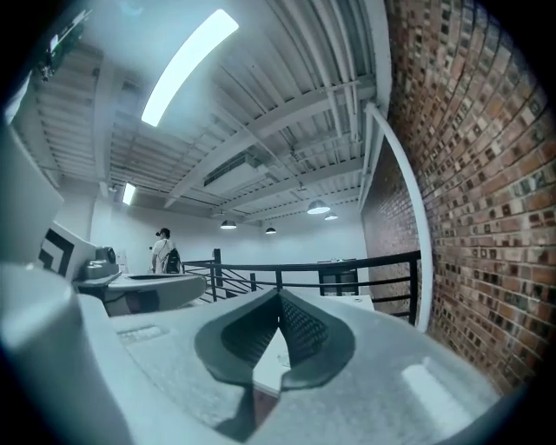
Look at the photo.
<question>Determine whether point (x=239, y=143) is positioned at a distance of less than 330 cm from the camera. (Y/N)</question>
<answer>Y</answer>
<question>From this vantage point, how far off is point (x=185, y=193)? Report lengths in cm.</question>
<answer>~339.4 cm</answer>
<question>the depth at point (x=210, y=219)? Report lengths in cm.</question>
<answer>~490.1 cm</answer>
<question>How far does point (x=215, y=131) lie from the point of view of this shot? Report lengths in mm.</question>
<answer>~1683 mm</answer>
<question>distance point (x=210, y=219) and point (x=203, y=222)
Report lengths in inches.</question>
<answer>~13.5 in</answer>
